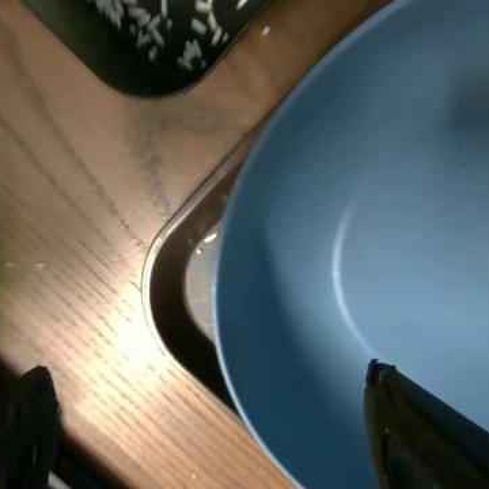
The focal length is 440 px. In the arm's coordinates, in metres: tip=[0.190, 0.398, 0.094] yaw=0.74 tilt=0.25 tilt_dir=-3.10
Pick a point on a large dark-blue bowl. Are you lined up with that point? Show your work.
Large dark-blue bowl: pixel (450, 258)
Spot straight below the gripper: (238, 287)
Error right in the image ≈ 0.081 m
Error up in the image ≈ 0.006 m
Image right, in the arm's axes = (cos(yaw), sin(yaw)) = (cos(0.74), sin(0.74)) = (0.738, 0.674)
Image up, in the arm's axes = (-sin(yaw), cos(yaw)) = (-0.674, 0.738)
Move = error right × image right + error up × image up = 0.081 × (0.738, 0.674) + 0.006 × (-0.674, 0.738) = (0.056, 0.059) m
New position = tip + move = (0.190, 0.398) + (0.056, 0.059) = (0.246, 0.457) m
Length of the move = √(0.056² + 0.059²) = 0.081 m
Lined up (within 0.02 m)? 0.081 ≥ 0.02, so no
